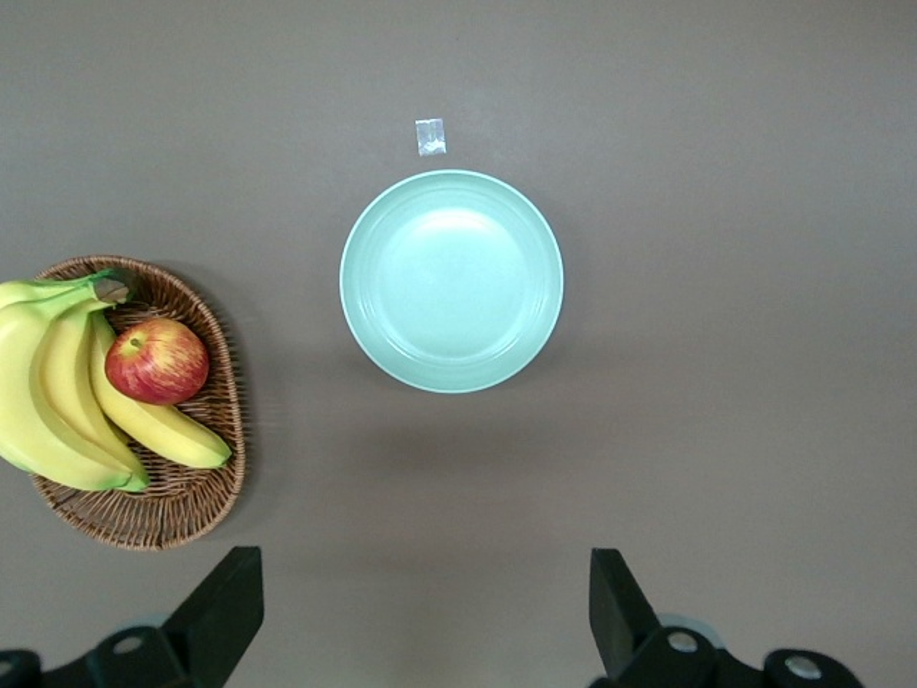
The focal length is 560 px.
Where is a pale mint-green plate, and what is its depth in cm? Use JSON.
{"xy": [453, 265], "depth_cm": 50.7}
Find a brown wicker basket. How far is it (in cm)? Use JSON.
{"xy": [182, 505], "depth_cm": 54.1}
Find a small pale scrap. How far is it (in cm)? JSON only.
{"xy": [431, 135], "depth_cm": 49.0}
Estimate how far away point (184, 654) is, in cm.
11.0
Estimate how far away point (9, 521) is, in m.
0.558
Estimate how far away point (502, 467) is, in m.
0.552
